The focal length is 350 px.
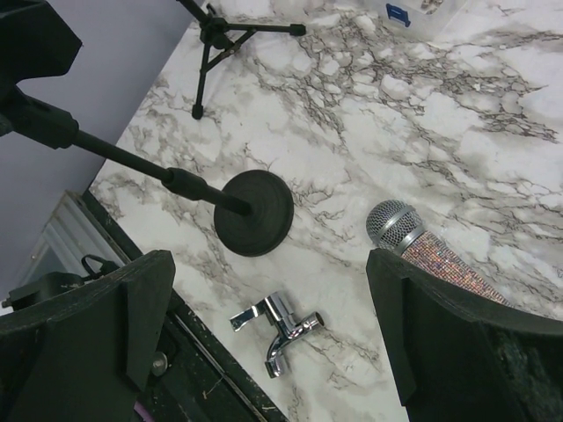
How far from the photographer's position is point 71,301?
0.294 feet

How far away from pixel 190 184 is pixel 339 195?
167 millimetres

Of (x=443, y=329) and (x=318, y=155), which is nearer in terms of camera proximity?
(x=443, y=329)

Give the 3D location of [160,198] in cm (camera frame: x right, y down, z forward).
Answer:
(-18.6, -2.2, 52.1)

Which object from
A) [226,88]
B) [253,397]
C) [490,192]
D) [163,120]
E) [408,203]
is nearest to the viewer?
[490,192]

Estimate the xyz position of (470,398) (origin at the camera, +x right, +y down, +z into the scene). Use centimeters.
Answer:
(3.9, 3.9, 7.1)

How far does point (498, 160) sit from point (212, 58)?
16.72 inches

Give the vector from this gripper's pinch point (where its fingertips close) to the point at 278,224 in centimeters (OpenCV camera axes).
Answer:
(0.0, -0.6, 25.8)

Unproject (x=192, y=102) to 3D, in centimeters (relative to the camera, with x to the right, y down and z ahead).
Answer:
(-14.2, -17.2, 53.5)

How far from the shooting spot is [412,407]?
0.10 metres

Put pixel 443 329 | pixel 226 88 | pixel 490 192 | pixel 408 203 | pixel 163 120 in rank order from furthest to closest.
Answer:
pixel 163 120 > pixel 226 88 > pixel 408 203 > pixel 490 192 > pixel 443 329

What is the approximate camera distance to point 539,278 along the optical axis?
0.964 feet

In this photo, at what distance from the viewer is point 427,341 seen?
0.09 metres

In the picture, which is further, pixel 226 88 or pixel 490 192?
pixel 226 88

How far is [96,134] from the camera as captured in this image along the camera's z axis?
609 millimetres

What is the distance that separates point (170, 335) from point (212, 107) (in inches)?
12.85

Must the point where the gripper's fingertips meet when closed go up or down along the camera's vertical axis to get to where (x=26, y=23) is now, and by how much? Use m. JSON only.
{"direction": "up", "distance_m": 0.114}

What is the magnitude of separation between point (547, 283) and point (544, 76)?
0.20m

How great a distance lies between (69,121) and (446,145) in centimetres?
33.4

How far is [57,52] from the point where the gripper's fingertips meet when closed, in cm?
16.5

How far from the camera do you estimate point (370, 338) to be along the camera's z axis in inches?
13.57

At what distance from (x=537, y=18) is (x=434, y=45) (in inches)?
3.70

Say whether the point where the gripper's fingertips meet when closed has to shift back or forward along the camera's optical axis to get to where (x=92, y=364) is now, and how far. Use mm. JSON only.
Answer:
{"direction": "back", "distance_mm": 63}

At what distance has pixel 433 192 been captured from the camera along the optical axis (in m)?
0.35

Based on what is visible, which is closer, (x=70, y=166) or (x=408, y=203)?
(x=408, y=203)

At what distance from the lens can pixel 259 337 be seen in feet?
1.31

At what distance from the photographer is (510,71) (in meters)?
0.34
